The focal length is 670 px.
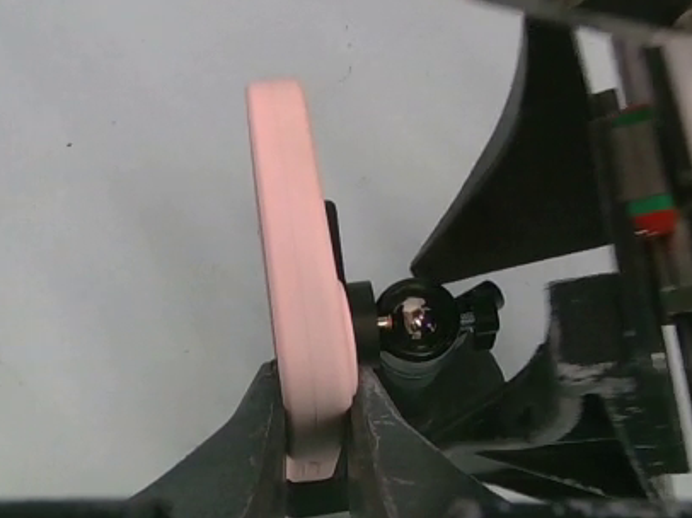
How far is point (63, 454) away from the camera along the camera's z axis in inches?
14.51

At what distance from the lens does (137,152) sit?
17.24 inches

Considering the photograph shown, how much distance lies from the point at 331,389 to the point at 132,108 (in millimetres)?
380

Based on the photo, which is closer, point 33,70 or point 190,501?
point 190,501

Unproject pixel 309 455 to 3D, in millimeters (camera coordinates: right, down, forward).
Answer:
(-7, 38, 128)

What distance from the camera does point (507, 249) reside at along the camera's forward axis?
246 mm

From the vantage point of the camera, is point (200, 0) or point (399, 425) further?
point (200, 0)

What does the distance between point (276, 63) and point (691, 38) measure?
37.0cm

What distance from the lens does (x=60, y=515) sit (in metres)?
0.033

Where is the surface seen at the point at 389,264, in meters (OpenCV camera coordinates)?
(0.026, 0.004, 0.401)

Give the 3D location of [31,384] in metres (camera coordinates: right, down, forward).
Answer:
(-0.185, 0.074, 0.384)

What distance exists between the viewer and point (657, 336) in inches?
4.81

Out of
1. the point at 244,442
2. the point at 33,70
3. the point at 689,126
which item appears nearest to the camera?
the point at 244,442

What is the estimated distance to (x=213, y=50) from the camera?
1.526ft

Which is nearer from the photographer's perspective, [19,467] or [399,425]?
[399,425]

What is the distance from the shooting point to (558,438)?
171 mm

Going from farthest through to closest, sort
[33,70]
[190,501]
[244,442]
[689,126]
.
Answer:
1. [33,70]
2. [689,126]
3. [244,442]
4. [190,501]

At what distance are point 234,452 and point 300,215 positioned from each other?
54 mm

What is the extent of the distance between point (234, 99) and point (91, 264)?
0.472 feet

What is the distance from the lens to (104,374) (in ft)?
1.262

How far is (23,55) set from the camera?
0.472 meters

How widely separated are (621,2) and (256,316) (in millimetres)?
309

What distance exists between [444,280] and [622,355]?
0.140 metres
